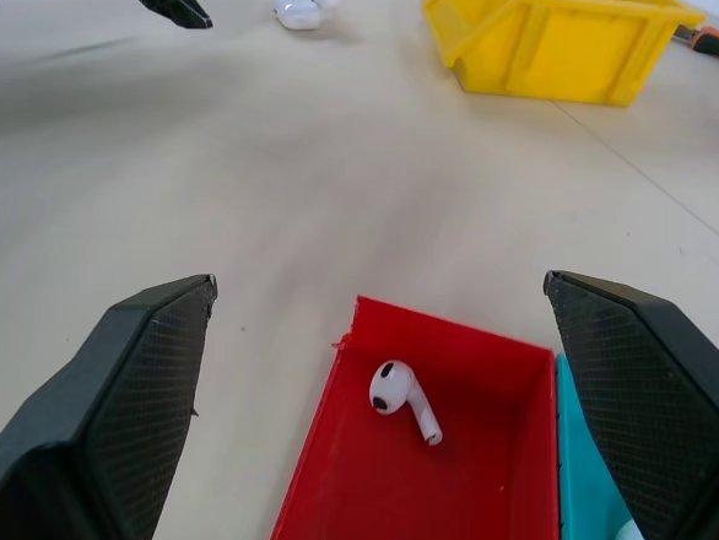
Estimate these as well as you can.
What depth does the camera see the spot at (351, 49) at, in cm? 42.6
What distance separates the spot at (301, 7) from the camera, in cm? 42.0
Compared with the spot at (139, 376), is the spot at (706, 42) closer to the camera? nope
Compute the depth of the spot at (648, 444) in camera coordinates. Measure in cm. 6.9
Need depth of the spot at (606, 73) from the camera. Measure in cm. 39.0
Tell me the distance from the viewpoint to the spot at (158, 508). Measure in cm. 7.2
